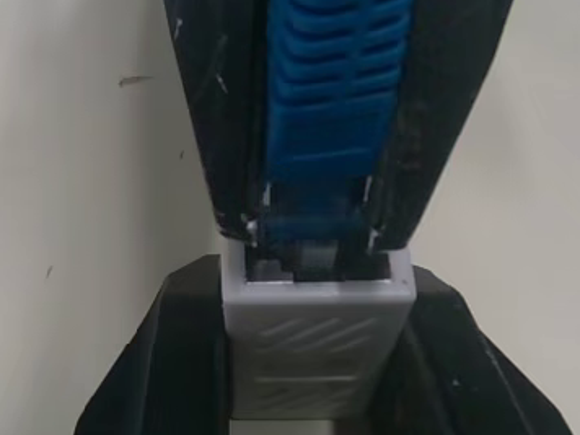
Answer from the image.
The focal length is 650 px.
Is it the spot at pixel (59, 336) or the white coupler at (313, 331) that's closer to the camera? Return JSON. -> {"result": "white coupler at (313, 331)"}
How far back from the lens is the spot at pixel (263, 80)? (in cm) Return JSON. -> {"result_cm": 6}
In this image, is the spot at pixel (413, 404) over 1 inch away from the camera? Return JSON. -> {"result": true}
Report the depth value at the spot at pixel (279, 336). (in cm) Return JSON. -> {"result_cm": 7}
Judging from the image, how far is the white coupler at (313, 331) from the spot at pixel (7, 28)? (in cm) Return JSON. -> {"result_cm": 11}
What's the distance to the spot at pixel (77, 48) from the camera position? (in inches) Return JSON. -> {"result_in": 6}
